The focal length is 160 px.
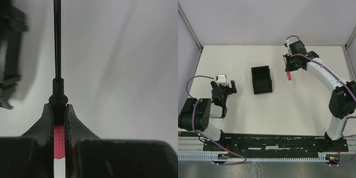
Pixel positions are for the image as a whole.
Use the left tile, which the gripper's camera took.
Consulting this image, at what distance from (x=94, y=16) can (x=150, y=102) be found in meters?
0.178

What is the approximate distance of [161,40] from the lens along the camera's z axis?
0.924 feet

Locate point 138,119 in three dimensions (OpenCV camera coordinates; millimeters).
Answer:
(88, 56, 311)

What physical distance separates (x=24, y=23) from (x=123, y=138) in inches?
10.90

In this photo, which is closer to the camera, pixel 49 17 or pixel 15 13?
pixel 15 13

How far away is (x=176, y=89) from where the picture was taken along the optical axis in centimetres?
30.0

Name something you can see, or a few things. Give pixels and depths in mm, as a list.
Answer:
- screwdriver (58, 93): 125 mm

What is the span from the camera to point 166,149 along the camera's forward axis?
36mm

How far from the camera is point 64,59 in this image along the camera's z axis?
283mm

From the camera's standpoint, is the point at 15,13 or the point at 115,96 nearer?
the point at 15,13

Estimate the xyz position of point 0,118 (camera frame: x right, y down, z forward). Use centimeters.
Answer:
(-18.2, 6.0, 30.6)

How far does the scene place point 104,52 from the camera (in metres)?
0.283

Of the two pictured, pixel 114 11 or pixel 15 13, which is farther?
pixel 114 11

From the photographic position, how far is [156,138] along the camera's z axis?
320mm

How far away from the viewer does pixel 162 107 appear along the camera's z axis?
30.7 cm

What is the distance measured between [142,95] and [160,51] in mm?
79

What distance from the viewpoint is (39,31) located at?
0.271 meters

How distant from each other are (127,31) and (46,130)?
241mm
